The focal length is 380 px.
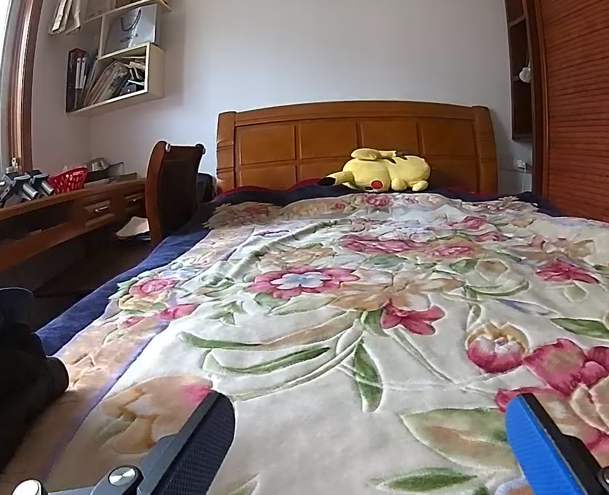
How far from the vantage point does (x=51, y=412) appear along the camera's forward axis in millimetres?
325

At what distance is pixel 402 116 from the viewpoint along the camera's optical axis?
5.905 ft

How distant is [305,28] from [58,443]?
2039 mm

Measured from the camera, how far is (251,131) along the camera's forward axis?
1841 mm

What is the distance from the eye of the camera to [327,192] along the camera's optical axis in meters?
1.587

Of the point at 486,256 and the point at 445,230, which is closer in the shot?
the point at 486,256

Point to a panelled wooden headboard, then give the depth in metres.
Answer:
(354, 138), 1.812 metres

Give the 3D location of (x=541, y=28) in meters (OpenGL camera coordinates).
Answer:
(1.017, 1.072, -1.292)

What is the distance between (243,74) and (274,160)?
0.533 meters

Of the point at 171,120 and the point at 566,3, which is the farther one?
the point at 171,120

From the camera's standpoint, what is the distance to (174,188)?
132.4cm

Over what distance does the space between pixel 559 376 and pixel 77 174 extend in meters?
1.858

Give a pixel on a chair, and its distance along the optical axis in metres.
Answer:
(173, 187), 1.300 metres

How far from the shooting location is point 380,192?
1.619 metres

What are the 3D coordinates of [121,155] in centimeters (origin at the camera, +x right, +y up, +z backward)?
(-106.5, 55.1, -197.1)

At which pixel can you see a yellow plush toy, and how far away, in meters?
(385, 172), 1.613 meters

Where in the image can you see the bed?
[379,267]

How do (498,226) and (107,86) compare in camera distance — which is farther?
(107,86)

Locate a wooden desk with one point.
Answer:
(41, 221)

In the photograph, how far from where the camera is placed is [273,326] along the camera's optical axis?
19.97 inches

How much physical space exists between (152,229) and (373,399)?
106.3 centimetres

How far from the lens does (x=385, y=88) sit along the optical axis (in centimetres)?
184.0
